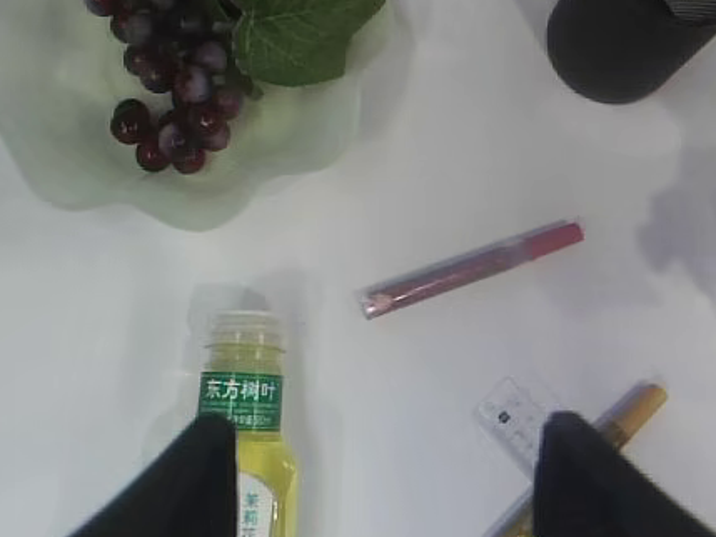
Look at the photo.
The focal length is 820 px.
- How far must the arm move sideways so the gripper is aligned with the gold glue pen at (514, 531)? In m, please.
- Right by 0.070m.
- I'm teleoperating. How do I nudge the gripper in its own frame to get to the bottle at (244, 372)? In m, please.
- Left by 0.065m, down by 0.120m, forward by 0.244m.
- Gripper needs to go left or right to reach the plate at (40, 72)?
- Left.
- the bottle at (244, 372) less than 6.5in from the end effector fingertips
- No.
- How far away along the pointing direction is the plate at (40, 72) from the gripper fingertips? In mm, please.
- 352mm.
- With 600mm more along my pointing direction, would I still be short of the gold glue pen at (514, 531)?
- No.
